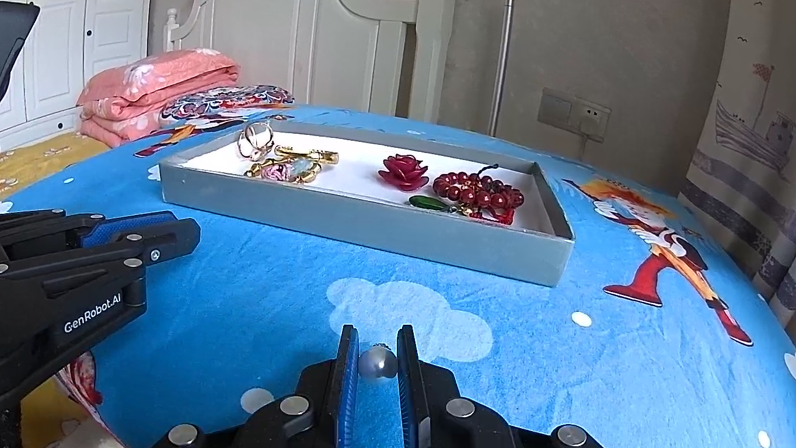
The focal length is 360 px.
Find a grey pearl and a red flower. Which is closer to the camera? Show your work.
Grey pearl: at (376, 363), depth ≈ 12.3 cm
Red flower: at (405, 170), depth ≈ 29.7 cm
Compare the depths: 12.3 < 29.7
Answer: grey pearl
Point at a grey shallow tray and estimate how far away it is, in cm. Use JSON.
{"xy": [438, 236], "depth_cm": 20.2}
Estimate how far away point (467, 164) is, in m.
0.34
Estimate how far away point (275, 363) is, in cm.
13.7
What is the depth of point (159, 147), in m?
0.39
